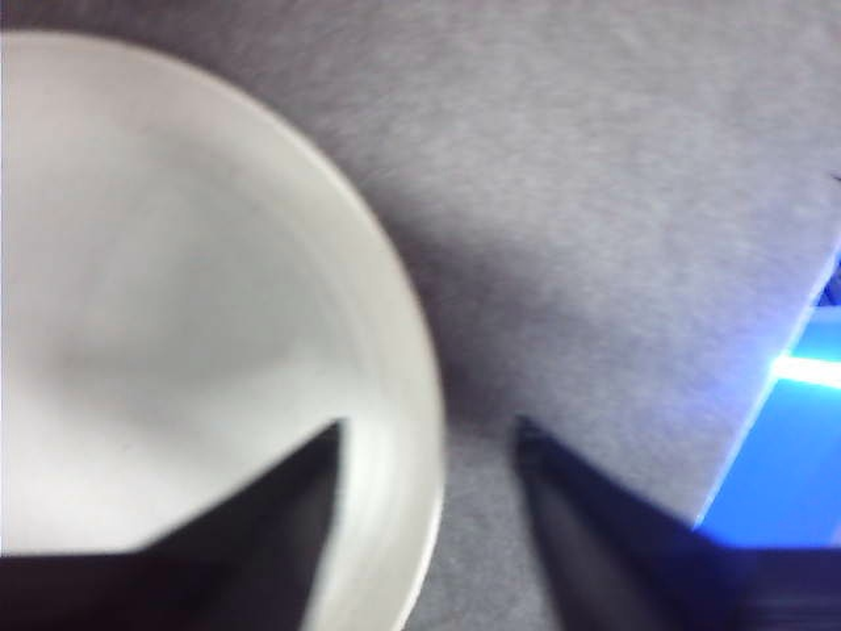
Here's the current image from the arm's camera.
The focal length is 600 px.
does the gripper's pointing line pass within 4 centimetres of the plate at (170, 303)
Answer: No
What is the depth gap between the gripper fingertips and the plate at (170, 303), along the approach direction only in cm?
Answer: About 4.3 centimetres, forward only.
